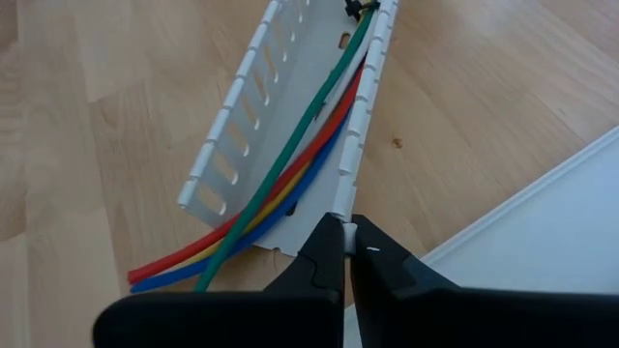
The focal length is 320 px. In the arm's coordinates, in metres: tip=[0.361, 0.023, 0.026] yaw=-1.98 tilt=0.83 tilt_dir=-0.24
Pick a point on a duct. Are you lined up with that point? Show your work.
Duct: pixel (291, 127)
Going straight down, the gripper lands at: (347, 247)
Gap right in the image ≈ -0.022 m
Gap up in the image ≈ 0.057 m
Image right, in the arm's axes = (cos(yaw), sin(yaw)) = (cos(-1.98), sin(-1.98)) = (-0.398, -0.917)
Image up, in the arm's axes = (-sin(yaw), cos(yaw)) = (0.917, -0.398)
Move = gap right × image right + gap up × image up = -0.022 × (-0.398, -0.917) + 0.057 × (0.917, -0.398) = (0.061, -0.003) m
New position = tip + move = (0.361, 0.023) + (0.061, -0.003) = (0.422, 0.020) m
Distance to move = √(0.061² + (-0.003)²) = 0.061 m
Lined up (within 0.02 m)? 0.061 ≥ 0.02, so no
